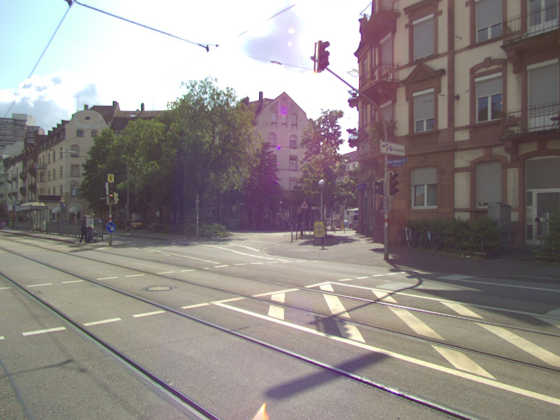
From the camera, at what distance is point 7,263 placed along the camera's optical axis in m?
12.6

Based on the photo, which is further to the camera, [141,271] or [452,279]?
[141,271]

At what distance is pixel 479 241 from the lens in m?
14.1

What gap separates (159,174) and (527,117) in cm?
2445

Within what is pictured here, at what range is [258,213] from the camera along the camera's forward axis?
58349 mm

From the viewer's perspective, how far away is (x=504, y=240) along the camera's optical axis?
14532 millimetres

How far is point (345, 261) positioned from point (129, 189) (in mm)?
30432

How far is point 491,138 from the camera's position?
17.3 metres

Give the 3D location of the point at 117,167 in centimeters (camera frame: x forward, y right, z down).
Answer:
(4418, -1891, -476)

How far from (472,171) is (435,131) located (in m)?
2.57

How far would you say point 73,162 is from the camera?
219ft

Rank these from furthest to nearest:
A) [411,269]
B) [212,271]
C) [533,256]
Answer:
[533,256]
[411,269]
[212,271]

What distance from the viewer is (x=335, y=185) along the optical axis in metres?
27.5

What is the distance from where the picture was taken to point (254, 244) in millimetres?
22529

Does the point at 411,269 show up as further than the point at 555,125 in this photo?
No

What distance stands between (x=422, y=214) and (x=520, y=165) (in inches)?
182

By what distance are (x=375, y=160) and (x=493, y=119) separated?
20.7 ft

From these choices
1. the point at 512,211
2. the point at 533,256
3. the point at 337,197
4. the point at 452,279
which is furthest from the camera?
the point at 337,197

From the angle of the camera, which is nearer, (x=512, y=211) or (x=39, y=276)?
(x=39, y=276)

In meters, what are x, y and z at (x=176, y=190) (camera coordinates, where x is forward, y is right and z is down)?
(36.68, -9.99, -1.76)

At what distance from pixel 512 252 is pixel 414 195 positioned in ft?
20.1

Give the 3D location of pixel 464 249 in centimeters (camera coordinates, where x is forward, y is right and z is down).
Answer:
(1445, 682, 144)

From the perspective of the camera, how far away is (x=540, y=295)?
741 cm
